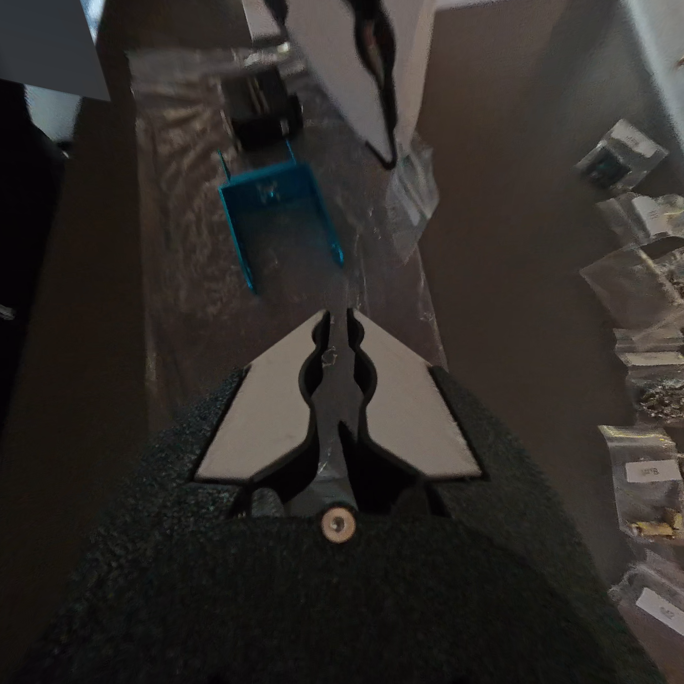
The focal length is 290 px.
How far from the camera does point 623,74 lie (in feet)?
0.733

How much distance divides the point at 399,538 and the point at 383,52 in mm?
166

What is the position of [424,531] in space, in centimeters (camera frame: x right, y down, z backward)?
(1.5, 3.3, -5.1)

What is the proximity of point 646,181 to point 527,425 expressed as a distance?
0.646ft

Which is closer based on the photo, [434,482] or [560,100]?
[434,482]

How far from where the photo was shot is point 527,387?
17.0cm

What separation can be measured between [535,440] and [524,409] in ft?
0.057

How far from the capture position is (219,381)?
0.548ft

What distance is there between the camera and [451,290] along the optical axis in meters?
0.182

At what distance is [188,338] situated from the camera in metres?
0.172

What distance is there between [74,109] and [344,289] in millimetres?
437

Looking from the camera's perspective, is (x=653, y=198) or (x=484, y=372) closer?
(x=484, y=372)

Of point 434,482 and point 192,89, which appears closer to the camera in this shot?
point 434,482

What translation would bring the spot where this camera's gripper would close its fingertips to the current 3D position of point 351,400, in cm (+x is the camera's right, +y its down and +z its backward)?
(0.6, 4.9, -1.4)

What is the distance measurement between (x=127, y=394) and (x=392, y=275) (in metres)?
0.173

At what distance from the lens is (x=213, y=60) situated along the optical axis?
0.719 feet

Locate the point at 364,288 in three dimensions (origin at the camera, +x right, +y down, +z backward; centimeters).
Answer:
(1.4, -3.4, -18.1)

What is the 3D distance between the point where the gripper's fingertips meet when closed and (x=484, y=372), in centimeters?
9.4

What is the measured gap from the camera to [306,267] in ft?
0.602

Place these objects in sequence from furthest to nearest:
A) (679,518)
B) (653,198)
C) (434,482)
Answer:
(653,198)
(679,518)
(434,482)

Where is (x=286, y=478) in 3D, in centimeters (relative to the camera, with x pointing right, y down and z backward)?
(-1.3, 3.3, -6.9)

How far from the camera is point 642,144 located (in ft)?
0.665

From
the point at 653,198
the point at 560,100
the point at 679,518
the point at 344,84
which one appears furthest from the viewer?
the point at 560,100

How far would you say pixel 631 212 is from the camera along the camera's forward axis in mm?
192

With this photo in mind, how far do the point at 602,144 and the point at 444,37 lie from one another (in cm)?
14.7

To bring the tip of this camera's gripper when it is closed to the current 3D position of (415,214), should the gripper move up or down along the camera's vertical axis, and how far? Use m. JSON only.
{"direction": "up", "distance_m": 0.039}

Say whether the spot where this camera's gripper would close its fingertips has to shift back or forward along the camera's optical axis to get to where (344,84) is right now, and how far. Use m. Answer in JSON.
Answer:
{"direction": "back", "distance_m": 0.038}
